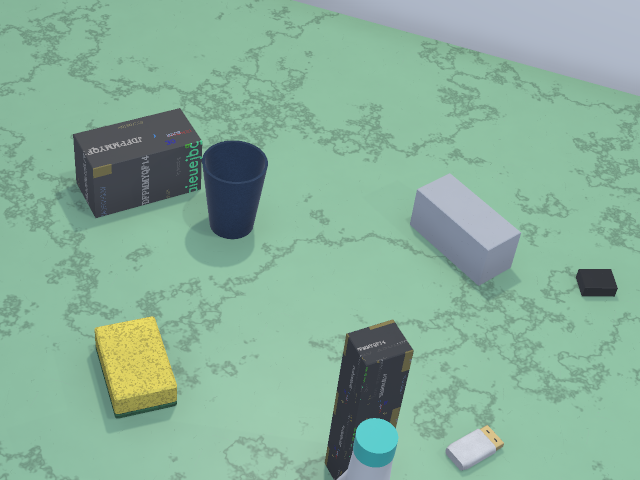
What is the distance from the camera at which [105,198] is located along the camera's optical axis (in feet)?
4.133

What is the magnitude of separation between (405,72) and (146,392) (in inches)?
24.57

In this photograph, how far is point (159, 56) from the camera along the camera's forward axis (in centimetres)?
149.0

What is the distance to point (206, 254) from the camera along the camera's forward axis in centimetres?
125.1

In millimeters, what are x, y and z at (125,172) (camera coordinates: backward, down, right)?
(-1248, -72, -207)

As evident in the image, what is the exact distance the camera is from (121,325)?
113.1 centimetres

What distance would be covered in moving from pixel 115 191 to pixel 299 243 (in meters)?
0.205

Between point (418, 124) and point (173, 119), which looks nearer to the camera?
point (173, 119)

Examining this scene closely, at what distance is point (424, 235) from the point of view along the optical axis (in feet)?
4.257

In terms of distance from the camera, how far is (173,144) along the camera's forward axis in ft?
4.140

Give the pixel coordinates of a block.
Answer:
[596, 282]

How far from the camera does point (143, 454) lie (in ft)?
3.496

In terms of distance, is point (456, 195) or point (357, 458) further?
point (456, 195)

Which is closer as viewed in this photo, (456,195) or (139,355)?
(139,355)

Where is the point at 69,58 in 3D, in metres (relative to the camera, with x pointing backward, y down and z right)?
(-1.470, -0.227, -0.313)

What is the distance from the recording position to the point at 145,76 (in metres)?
1.458

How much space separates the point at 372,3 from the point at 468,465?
71.9cm
